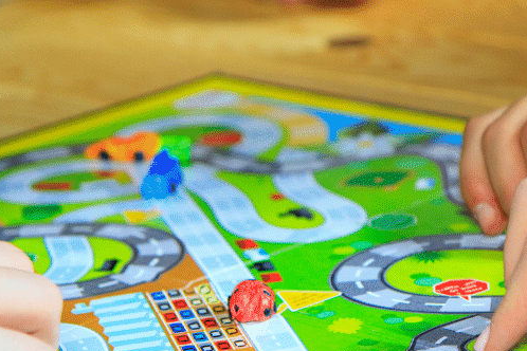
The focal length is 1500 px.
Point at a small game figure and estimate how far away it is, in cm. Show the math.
Pixel: (125, 147)
Edges: (84, 152), (161, 144)
Size in the image = sqrt((161 - 84)^2 + (152 - 144)^2) = 77 px
Real size: about 3.7 cm
Depth = focal length * real size / size in the image = 1500 * 3.7 / 77 = 72.1 cm
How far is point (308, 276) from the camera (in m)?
0.572
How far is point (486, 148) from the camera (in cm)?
63.4
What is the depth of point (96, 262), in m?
0.593
